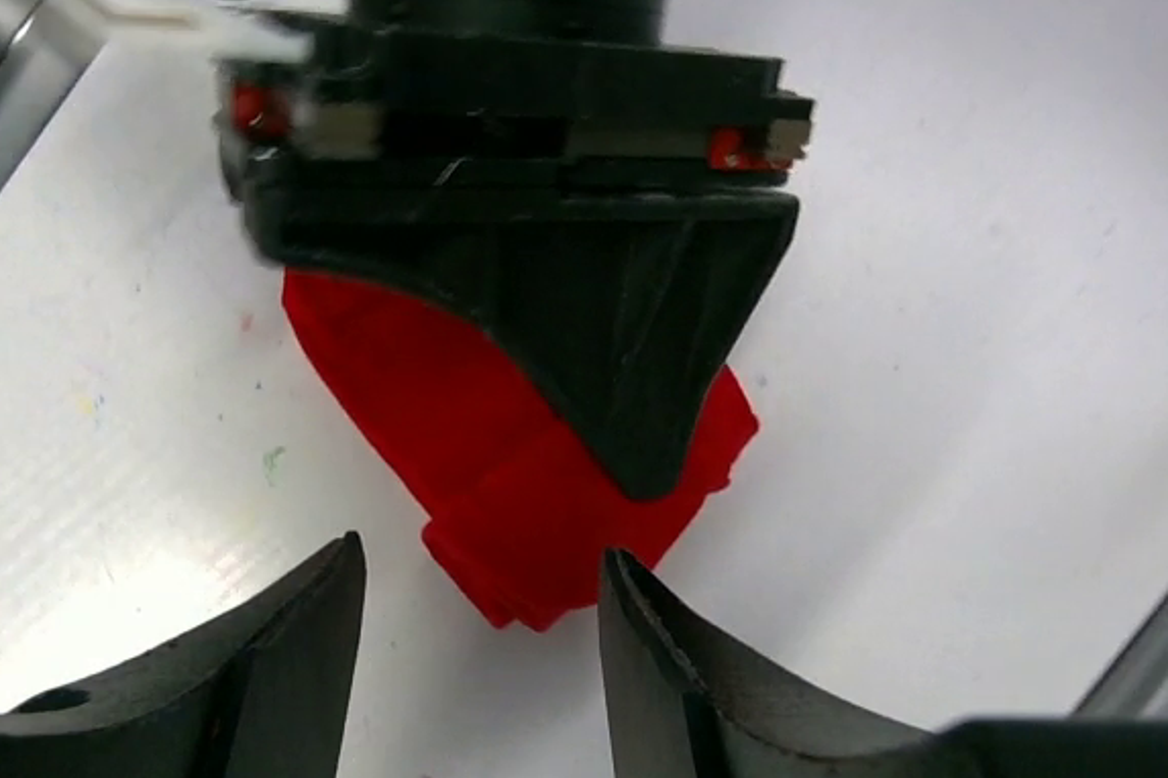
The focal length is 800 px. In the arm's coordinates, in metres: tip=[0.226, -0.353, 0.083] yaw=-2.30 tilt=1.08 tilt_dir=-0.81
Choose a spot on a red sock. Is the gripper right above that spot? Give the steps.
Red sock: at (475, 463)
Going straight down, the gripper lands at: (459, 578)
Error right in the picture: about 0.004 m
Error up in the picture: about 0.029 m
Picture right, in the arm's axes = (cos(yaw), sin(yaw)) = (cos(-2.30), sin(-2.30)) = (-0.666, -0.746)
Picture up, in the arm's axes = (-sin(yaw), cos(yaw)) = (0.746, -0.666)
Move = error right * picture right + error up * picture up = 0.004 * (-0.666, -0.746) + 0.029 * (0.746, -0.666) = (0.019, -0.022) m
Goal = tip + move = (0.226, -0.353) + (0.019, -0.022) = (0.245, -0.375) m
Distance to move = sqrt(0.019^2 + (-0.022)^2) = 0.029 m
Lined up (within 0.02 m)? 0.029 >= 0.02, so no
